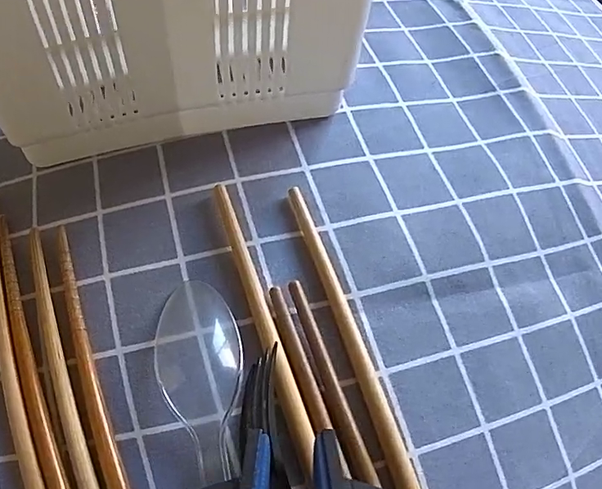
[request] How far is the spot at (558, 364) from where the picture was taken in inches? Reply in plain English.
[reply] The distance from the camera to the spot at (558, 364) is 6.3 in.
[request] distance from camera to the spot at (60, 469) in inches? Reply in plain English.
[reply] The spot at (60, 469) is at a depth of 5.0 in.
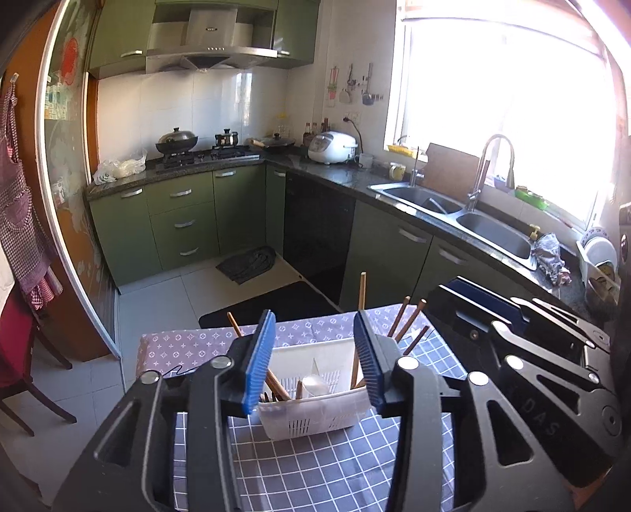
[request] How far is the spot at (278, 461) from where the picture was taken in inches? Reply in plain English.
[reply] The distance from the camera to the spot at (278, 461) is 9.6 in.
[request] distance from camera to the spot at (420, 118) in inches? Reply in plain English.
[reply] The spot at (420, 118) is at a depth of 50.5 in.
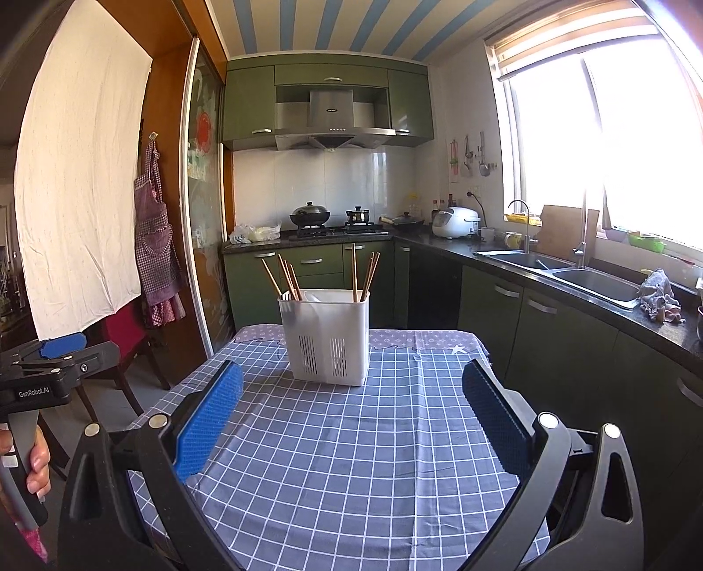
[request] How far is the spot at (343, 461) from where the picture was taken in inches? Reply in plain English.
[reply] The distance from the camera to the spot at (343, 461) is 11.8 in.
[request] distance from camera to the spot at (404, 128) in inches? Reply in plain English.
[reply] The spot at (404, 128) is at a depth of 77.0 in.
